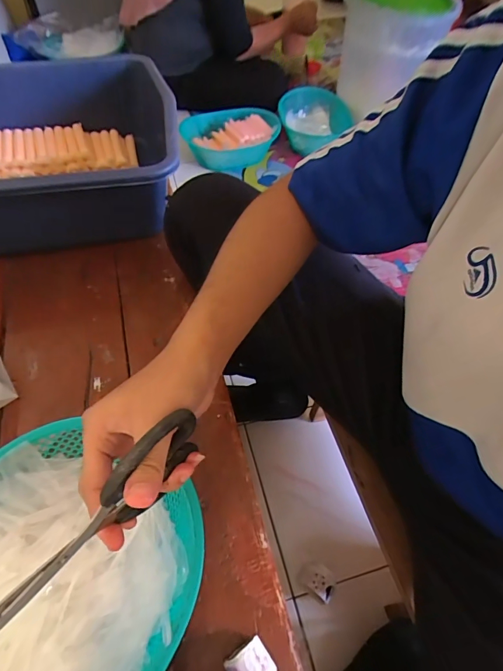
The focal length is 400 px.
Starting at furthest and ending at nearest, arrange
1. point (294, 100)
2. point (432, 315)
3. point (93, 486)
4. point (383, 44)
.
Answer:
1. point (294, 100)
2. point (383, 44)
3. point (432, 315)
4. point (93, 486)

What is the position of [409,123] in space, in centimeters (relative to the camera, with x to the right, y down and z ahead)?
(11.5, -15.4, 29.0)

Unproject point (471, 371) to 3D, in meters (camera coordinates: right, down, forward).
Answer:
(0.170, 0.028, 0.308)

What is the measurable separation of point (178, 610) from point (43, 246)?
55.2 centimetres

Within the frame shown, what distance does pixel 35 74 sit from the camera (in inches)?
29.70

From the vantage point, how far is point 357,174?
0.34m

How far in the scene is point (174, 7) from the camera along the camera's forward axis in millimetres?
1361

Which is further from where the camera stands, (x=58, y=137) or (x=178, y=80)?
(x=178, y=80)

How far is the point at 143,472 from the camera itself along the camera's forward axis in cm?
22.8

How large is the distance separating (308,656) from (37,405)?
53.7 cm

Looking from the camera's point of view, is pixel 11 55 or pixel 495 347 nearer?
pixel 495 347

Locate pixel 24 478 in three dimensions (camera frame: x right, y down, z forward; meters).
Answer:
(-0.211, 0.133, 0.371)

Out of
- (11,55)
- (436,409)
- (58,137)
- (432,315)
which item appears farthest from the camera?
(11,55)

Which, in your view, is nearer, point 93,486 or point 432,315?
point 93,486

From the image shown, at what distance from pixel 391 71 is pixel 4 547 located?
1583 mm

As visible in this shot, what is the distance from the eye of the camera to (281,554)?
68.5 centimetres

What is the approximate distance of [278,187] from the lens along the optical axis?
408mm

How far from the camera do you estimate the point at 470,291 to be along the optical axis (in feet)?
0.93

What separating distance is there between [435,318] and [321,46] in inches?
87.09

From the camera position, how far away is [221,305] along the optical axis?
31.9 centimetres

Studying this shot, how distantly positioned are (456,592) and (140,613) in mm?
328

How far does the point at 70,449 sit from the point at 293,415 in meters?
0.48

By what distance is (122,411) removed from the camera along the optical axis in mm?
258
